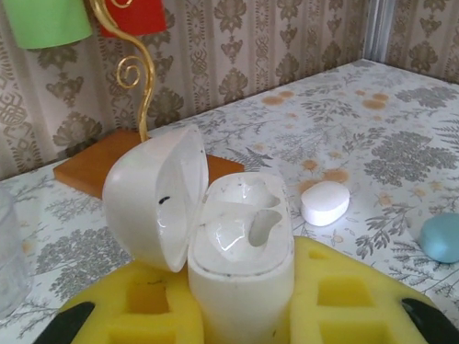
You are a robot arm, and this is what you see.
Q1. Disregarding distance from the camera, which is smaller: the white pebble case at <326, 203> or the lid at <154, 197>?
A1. The lid

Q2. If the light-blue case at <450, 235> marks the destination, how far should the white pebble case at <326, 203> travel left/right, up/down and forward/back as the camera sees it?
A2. 10.6 cm to the right, 2.1 cm down, 4.4 cm back

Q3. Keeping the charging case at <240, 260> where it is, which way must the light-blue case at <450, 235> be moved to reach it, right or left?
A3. Left

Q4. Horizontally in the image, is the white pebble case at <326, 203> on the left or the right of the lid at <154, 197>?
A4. Right

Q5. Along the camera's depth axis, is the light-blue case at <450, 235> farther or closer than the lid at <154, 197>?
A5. Farther

